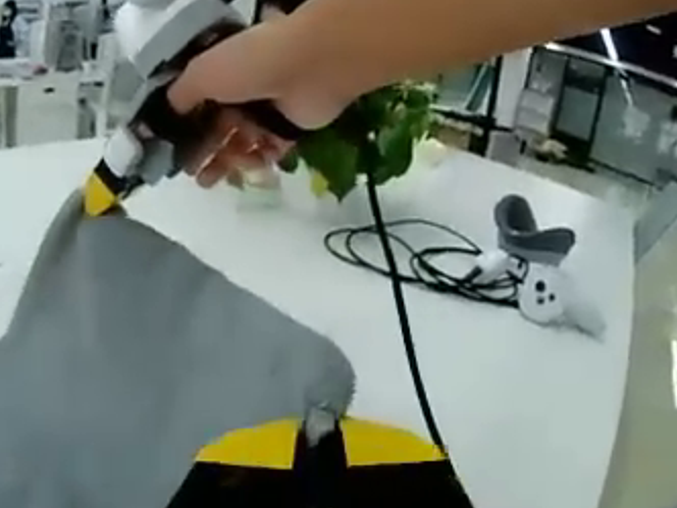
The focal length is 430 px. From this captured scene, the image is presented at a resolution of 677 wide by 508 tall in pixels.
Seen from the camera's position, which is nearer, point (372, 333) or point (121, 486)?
point (121, 486)

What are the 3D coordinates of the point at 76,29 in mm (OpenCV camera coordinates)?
(-2069, -1719, 2596)

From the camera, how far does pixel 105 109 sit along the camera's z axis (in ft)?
7.49

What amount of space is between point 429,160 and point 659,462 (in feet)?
5.02

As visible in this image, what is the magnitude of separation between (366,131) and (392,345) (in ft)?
1.08

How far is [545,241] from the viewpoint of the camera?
25.92 inches

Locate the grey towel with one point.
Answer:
[86, 400]

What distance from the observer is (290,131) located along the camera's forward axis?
263mm

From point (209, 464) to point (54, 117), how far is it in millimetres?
2781

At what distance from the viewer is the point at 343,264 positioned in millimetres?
595

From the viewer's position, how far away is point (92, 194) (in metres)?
0.27

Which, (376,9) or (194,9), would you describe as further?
(194,9)

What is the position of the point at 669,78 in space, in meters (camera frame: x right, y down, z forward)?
(4.659, -2.345, 4.339)

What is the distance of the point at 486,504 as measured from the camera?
0.880ft

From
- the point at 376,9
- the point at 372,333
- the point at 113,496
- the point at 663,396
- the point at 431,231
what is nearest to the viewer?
the point at 376,9

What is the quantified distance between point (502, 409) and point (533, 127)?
669.9cm

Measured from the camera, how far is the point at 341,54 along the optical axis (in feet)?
0.64

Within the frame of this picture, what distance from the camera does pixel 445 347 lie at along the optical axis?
1.484 feet
